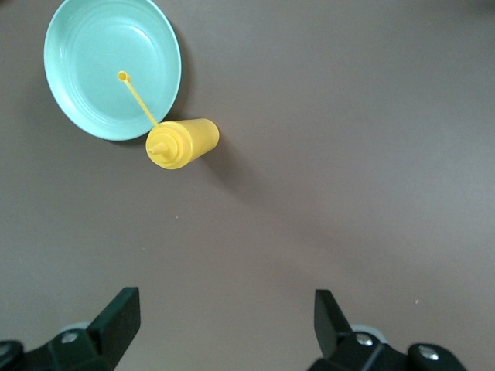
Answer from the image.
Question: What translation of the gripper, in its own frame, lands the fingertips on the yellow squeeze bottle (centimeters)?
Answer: You'd move 5.7 cm to the left, 8.6 cm up and 13.0 cm forward.

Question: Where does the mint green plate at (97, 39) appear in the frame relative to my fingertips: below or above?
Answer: The mint green plate at (97, 39) appears above the fingertips in the frame.

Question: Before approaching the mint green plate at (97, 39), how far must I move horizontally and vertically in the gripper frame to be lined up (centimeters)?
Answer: To line the gripper up with the mint green plate at (97, 39) in its own frame, it should move 19.9 cm to the left and 23.5 cm up.

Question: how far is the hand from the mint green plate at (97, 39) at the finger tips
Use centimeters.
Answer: Close to 41.6 cm.

